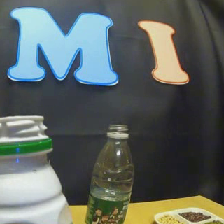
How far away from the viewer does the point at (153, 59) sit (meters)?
around 0.83 meters
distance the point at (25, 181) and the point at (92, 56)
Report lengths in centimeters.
around 67 centimeters
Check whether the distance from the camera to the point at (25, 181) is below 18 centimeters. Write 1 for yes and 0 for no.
1
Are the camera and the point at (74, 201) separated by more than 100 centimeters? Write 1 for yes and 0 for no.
0
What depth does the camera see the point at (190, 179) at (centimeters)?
around 84 centimeters
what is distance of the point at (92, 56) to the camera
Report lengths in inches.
around 28 inches
